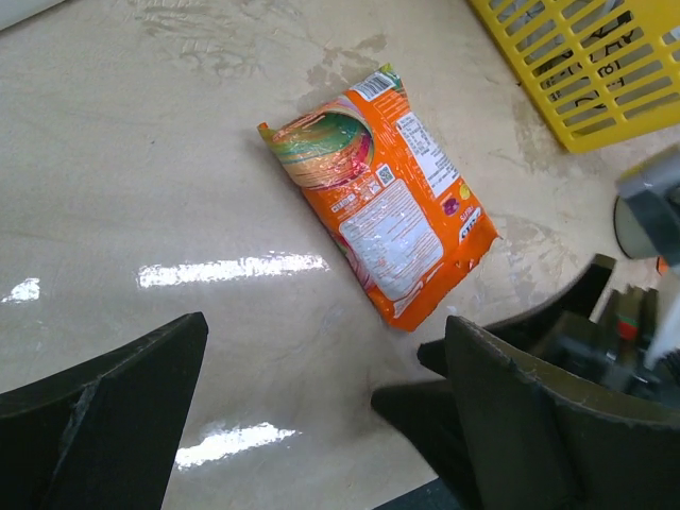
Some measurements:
Prompt: How far apart are the spot at pixel (525, 132) and the spot at pixel (550, 286) in real space, point to point?
Response: ~151 mm.

Prompt: Based on this photo, what's the distance between the spot at pixel (337, 436) and the spot at pixel (177, 282)?
Response: ~131 mm.

Prompt: Would you say the spot at pixel (47, 58) or the spot at pixel (525, 132) is farther from the camera?
Response: The spot at pixel (525, 132).

